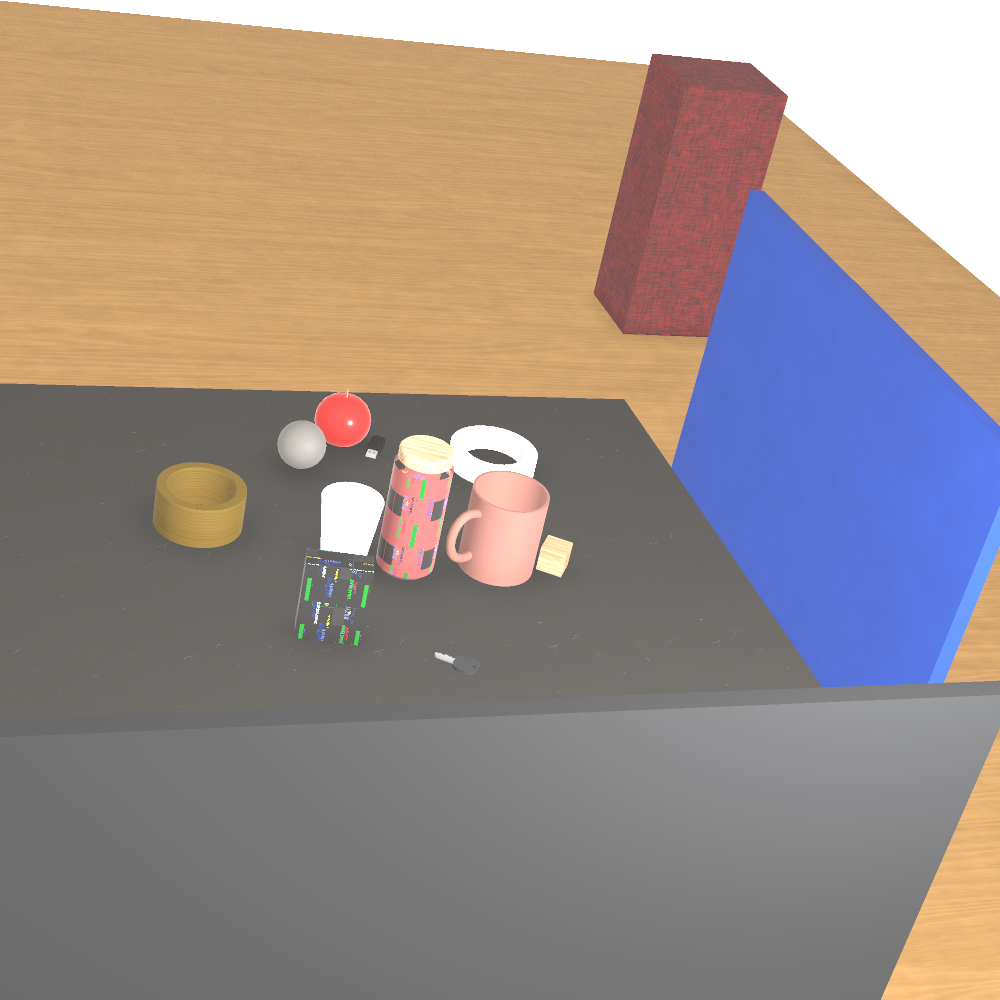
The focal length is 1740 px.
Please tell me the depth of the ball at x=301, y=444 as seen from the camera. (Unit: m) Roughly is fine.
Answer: 2.0 metres
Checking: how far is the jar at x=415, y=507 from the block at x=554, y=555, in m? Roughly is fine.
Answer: 0.2 metres
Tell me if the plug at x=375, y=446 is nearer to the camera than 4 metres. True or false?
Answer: true
